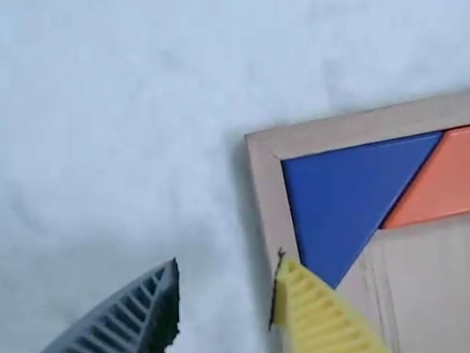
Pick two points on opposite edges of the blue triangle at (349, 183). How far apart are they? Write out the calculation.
True size ≈ 2.9 cm
Endpoints: (309, 155), (388, 211)
Size in the image = sqrt((388 - 309)^2 + (211 - 155)^2) = 97 px
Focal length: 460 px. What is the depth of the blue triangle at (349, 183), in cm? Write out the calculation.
Distance = focal length * true size / size in the image = 460 * 2.9 / 97 = 13.8 cm
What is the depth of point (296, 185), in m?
0.14
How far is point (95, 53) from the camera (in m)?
0.15
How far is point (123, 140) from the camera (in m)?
0.15
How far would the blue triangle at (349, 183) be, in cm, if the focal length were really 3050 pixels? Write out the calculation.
Distance = focal length * true size / size in the image = 3050 * 2.9 / 97 = 91.2 cm
